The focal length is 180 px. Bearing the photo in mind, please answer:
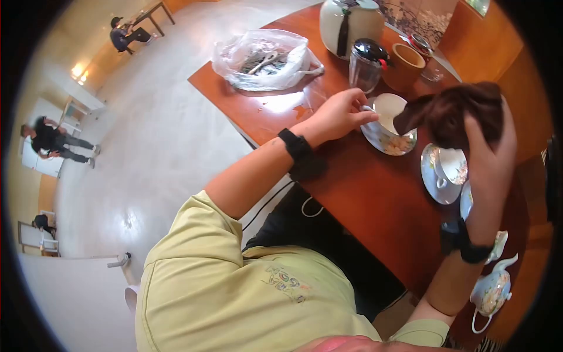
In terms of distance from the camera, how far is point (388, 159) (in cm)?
32.6

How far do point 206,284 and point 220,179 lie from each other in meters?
0.190

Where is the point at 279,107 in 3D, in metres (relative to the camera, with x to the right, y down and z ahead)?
(-0.009, -0.169, 0.396)

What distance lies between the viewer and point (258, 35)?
0.381 m

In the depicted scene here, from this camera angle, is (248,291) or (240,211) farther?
(240,211)

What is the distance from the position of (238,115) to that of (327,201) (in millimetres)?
286

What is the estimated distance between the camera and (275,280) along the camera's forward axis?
0.765 feet

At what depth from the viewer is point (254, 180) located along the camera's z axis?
306 millimetres

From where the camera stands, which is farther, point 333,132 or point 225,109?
point 225,109

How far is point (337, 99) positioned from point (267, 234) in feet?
1.274

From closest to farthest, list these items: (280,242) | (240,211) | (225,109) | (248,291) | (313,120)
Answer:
(248,291) → (313,120) → (240,211) → (225,109) → (280,242)

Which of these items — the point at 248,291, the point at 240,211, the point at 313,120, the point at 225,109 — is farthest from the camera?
the point at 225,109

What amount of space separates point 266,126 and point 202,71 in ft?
1.109

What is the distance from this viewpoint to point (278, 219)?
51.2cm

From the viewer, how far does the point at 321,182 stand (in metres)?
0.340

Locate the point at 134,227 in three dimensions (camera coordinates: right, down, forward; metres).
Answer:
(-1.285, 0.406, 1.128)

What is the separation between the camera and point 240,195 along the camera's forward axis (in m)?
0.316

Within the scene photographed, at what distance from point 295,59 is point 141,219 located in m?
1.613

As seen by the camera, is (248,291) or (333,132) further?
(333,132)

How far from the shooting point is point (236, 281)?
0.619ft

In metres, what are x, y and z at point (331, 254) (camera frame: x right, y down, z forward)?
(0.126, 0.194, 0.433)

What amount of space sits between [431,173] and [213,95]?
59.2cm

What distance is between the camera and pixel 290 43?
39.0 centimetres
